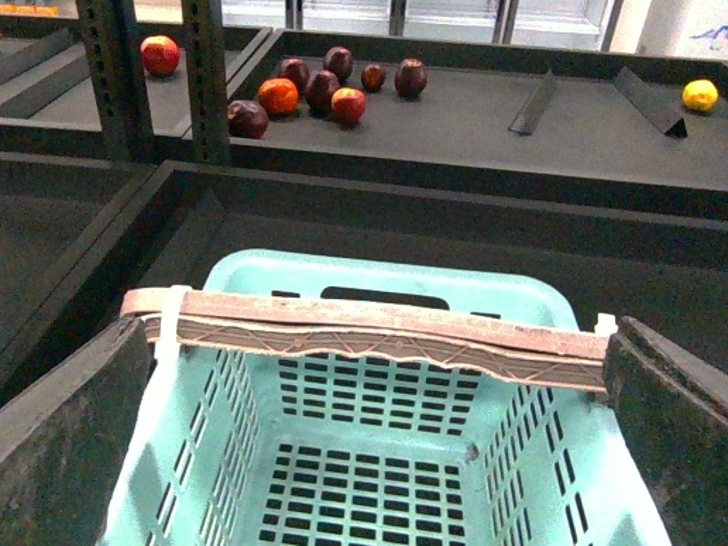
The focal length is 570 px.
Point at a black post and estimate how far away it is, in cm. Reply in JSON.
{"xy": [213, 109], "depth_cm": 82.7}
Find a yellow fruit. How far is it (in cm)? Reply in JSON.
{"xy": [699, 95], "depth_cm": 131.5}
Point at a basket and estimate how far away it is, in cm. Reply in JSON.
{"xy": [319, 450], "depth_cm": 53.4}
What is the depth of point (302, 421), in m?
0.543
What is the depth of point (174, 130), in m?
0.966
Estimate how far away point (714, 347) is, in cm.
65.5
